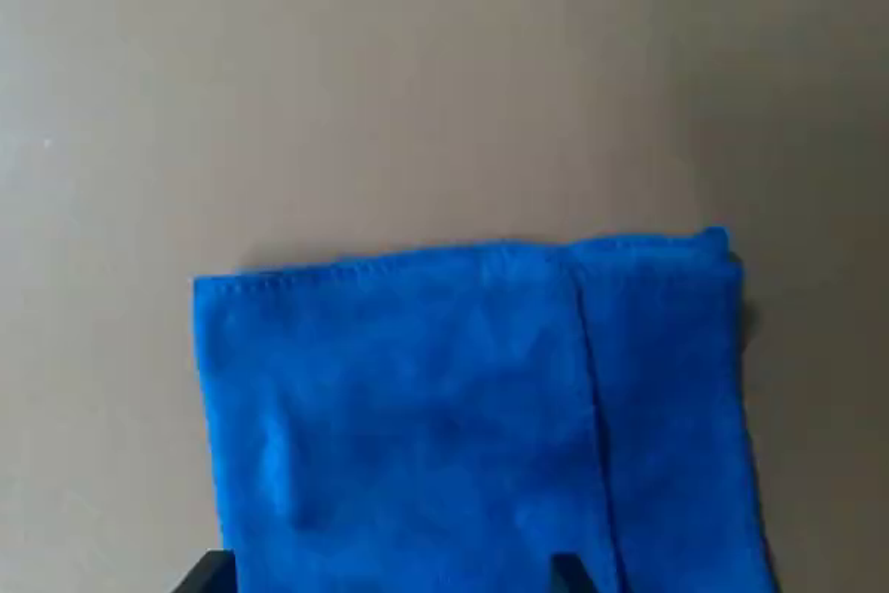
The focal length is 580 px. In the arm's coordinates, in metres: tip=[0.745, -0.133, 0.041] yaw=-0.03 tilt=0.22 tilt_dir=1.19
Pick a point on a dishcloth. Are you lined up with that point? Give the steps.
Dishcloth: pixel (428, 462)
Spot straight below the gripper: (395, 548)
Error right in the picture ≈ 0.010 m
Error up in the picture ≈ 0.025 m
Picture right, in the arm's axes = (cos(yaw), sin(yaw)) = (cos(-0.03), sin(-0.03)) = (1.000, -0.030)
Picture up, in the arm's axes = (-sin(yaw), cos(yaw)) = (0.030, 1.000)
Move = error right * picture right + error up * picture up = 0.010 * (1.000, -0.030) + 0.025 * (0.030, 1.000) = (0.011, 0.025) m
New position = tip + move = (0.745, -0.133) + (0.011, 0.025) = (0.756, -0.108) m
Distance to move = sqrt(0.011^2 + 0.025^2) = 0.027 m
Lined up (within 0.02 m)? 0.027 >= 0.02, so no
